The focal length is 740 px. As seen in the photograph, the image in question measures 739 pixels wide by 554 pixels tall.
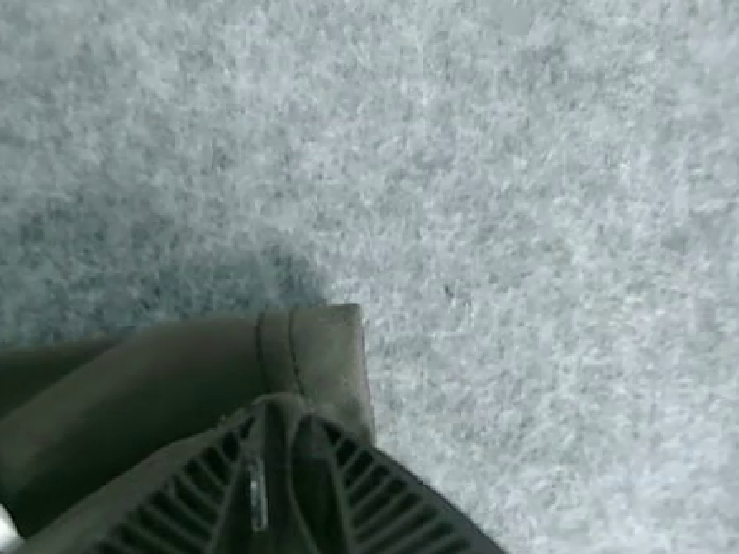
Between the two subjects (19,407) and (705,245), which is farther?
(705,245)

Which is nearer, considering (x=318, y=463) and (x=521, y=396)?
(x=318, y=463)

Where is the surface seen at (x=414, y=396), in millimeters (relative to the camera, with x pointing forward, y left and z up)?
(163, -10, -26)

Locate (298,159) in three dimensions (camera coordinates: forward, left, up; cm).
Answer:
(16.6, 1.6, 2.6)

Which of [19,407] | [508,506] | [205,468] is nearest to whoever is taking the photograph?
[205,468]

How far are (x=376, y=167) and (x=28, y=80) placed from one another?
78 mm

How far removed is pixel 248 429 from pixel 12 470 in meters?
0.052

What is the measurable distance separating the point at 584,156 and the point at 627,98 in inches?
0.62

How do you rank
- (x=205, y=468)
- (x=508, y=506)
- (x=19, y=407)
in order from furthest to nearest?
(x=508, y=506)
(x=19, y=407)
(x=205, y=468)

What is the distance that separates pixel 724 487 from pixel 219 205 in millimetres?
127

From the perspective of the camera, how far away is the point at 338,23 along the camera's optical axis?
16.6 cm

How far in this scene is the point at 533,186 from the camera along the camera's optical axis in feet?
0.543

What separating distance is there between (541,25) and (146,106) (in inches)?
3.49

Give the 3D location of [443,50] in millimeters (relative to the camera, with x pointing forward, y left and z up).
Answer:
(166, -16, 50)

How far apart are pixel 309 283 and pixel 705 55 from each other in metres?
0.100

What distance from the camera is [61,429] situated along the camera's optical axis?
0.140 m

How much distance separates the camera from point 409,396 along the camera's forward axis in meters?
0.163

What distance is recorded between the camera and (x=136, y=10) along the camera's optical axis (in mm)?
167

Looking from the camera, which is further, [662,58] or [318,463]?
[662,58]

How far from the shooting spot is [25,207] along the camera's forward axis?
0.544ft

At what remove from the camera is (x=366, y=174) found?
166 mm

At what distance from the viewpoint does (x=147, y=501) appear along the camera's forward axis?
9.8 centimetres

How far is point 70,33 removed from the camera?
16.7 cm
